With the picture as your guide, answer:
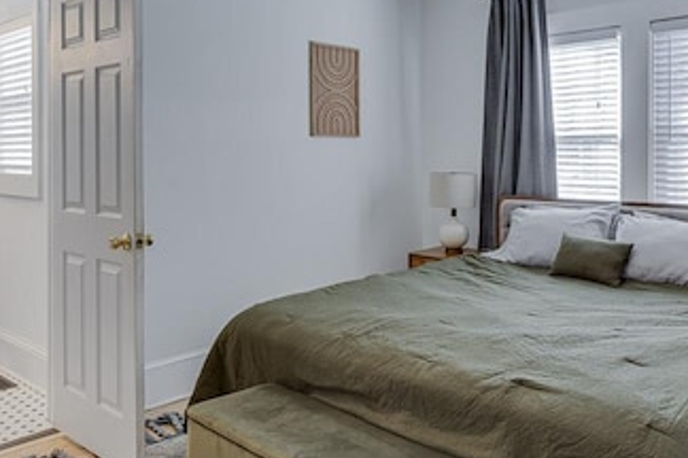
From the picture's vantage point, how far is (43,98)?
13.1ft

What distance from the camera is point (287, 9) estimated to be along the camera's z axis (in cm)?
420

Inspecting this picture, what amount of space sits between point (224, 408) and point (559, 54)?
317 centimetres

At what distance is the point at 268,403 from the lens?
7.62ft

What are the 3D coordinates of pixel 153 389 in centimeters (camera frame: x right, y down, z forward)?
(-99, 84, 378)

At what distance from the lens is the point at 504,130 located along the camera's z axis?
14.4 feet

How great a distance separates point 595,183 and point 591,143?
0.27 metres

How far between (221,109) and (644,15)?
8.61 feet

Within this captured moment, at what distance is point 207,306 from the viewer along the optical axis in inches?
157

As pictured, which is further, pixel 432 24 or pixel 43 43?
pixel 432 24

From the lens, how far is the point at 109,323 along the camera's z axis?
3034 millimetres

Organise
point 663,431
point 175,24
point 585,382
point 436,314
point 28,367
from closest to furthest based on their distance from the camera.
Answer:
point 663,431 < point 585,382 < point 436,314 < point 175,24 < point 28,367

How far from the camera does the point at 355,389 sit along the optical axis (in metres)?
2.21

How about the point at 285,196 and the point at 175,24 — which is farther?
the point at 285,196

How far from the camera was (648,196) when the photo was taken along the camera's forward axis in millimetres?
3769

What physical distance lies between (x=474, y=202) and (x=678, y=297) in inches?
78.6

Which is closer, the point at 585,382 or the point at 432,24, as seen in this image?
the point at 585,382

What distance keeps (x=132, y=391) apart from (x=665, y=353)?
6.85ft

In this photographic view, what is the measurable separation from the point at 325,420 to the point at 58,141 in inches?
81.0

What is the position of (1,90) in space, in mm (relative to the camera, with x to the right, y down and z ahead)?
(-2236, -945, 4638)

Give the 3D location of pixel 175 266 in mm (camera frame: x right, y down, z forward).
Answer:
(-906, 190, 3818)

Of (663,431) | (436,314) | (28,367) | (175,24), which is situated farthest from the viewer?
(28,367)

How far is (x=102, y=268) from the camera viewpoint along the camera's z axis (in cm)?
307
